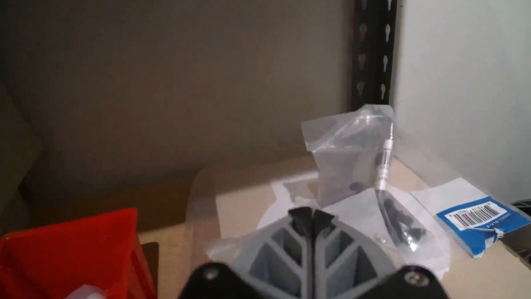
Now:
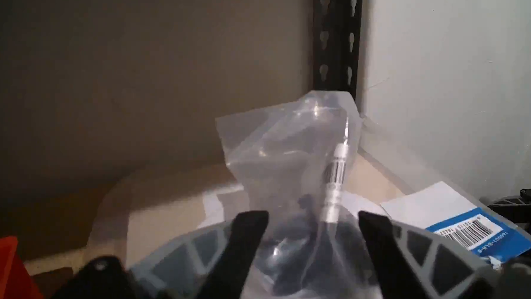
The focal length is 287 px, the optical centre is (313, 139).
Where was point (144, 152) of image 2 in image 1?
[210, 153]
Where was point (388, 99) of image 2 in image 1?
[416, 111]
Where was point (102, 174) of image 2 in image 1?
[174, 170]
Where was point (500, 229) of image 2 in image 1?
[505, 211]
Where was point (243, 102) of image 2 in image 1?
[292, 113]
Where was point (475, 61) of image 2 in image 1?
[495, 77]
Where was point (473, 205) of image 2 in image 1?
[485, 195]
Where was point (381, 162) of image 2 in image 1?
[411, 162]
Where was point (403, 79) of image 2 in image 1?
[429, 94]
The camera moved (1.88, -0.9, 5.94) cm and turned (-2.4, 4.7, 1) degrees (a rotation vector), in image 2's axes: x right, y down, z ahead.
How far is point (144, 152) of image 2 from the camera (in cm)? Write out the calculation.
Same point in image 1: (210, 153)
Lens distortion: too large to triangulate
Estimated depth ≈ 29.7 cm
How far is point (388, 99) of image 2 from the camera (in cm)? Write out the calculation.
Same point in image 1: (416, 111)
Lens distortion: small
Without the rotation = (416, 111) rotated by (2.4, -4.7, -1) degrees = (390, 98)
Disparity in x = 390 - 388 = 2 px, too small to triangulate
Estimated depth ≈ 42.7 cm
